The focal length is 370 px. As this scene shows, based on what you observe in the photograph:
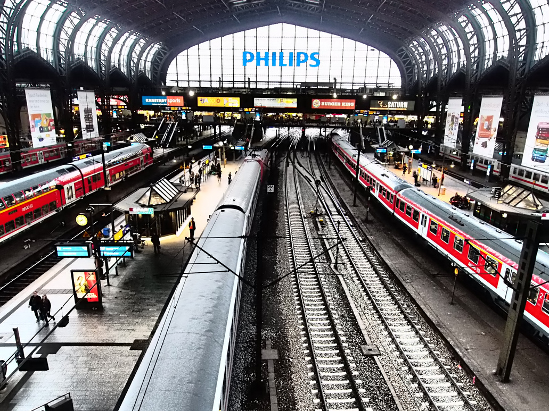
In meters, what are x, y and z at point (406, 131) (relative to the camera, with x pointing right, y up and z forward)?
(21.62, 12.05, 61.69)

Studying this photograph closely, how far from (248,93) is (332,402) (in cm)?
3283

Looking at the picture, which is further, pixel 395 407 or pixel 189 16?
pixel 189 16

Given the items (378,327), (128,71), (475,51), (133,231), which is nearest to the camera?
(378,327)

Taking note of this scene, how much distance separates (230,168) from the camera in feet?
141

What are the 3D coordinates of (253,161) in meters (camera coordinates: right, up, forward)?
(-1.65, 3.38, 28.93)

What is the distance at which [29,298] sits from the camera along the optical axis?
566 inches

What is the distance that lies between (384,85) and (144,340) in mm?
64799

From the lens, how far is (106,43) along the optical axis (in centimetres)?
5368

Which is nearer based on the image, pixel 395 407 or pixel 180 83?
pixel 395 407

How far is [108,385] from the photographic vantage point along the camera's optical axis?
9.53 m

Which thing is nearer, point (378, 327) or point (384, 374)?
point (384, 374)

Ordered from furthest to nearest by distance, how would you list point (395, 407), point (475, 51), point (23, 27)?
point (475, 51) > point (23, 27) > point (395, 407)

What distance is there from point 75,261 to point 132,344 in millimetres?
7811

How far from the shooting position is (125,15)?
41.0 m

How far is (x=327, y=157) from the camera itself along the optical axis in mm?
52844

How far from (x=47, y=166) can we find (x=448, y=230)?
3848cm

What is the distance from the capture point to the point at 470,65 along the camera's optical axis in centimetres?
4017

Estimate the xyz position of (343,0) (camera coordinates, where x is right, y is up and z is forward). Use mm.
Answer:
(7409, 21906, 40829)

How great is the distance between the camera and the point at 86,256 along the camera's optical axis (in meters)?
10.0

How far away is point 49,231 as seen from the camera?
21388mm

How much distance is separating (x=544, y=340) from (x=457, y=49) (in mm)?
45202

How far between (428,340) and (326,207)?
1614 cm
